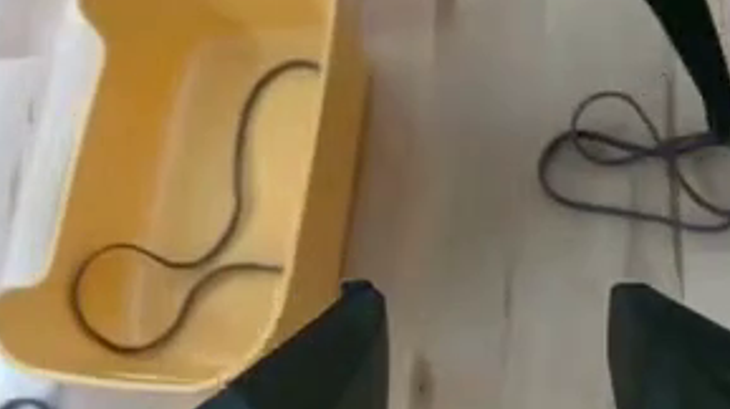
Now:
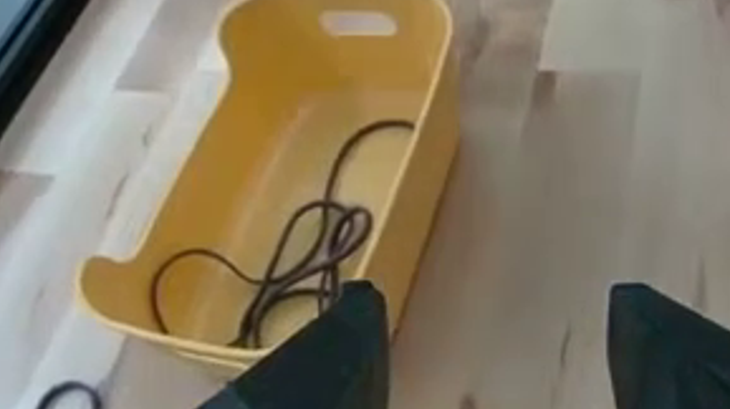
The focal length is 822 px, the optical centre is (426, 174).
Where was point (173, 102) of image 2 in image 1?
[50, 65]
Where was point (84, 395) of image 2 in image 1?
out of view
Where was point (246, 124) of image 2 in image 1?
[133, 95]
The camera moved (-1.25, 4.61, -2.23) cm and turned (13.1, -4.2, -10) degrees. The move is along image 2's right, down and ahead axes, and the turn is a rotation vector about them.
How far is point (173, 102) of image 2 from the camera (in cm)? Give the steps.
Match in image 1: (50, 65)
Lens distortion: small
Without the rotation = (50, 65) rotated by (-13.1, 4.2, 10) degrees = (132, 197)
Parallax in y = 197 - 102 = 95 px
Pixels from centre = 197 - 174 = 23 px
Depth = (focal length × move down - pixels from centre × move ahead) / parallax = (822 × 4.61 - 23 × (-2.23)) / 95 = (3789.42 - (-51.29)) / 95 = 3840.71 / 95 = 40.4 cm
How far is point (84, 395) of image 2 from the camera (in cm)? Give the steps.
Match in image 1: out of view, so can't triangulate
Depth by eye ≈ 31.3 cm
